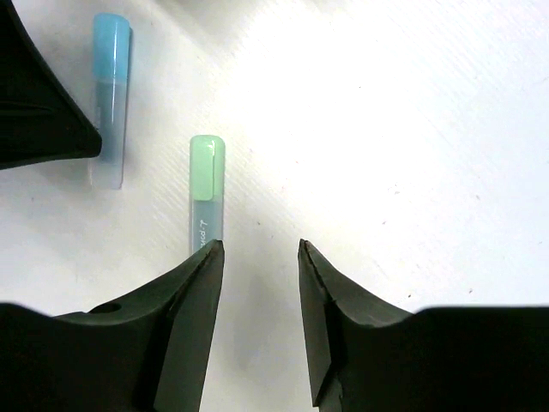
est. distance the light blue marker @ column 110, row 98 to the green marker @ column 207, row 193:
9.5 centimetres.
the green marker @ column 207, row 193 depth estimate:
23.2 centimetres.
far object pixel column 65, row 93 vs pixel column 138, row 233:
Pixel column 138, row 233.
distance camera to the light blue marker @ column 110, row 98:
23.2 centimetres.
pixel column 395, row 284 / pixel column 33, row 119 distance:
23.9 centimetres.
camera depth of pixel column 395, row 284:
24.6 centimetres.
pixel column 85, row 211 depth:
25.4 centimetres.
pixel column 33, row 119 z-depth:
15.1 centimetres.
